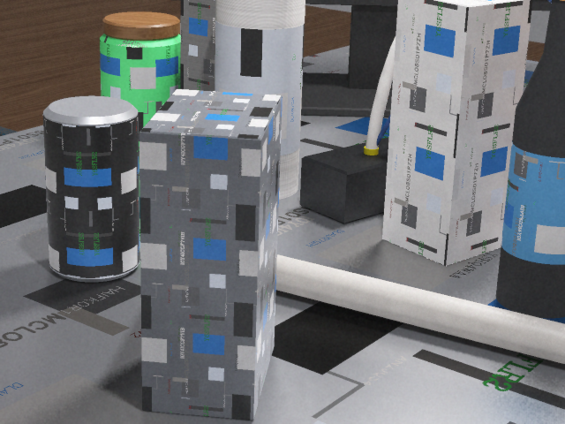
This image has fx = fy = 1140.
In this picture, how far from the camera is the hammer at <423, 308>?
Its depth is about 0.744 m.

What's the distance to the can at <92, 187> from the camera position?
Roughly 0.785 m.

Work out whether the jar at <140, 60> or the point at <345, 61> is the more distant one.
The more distant is the point at <345, 61>.

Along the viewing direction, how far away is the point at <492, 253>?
The depth is 0.891 m.

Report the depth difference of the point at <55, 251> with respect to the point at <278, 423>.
The point at <55, 251> is 0.174 m farther back.

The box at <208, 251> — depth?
That's 0.607 m.

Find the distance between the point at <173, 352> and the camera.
That's 0.631 m.

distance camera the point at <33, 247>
Its depth is about 0.871 m.

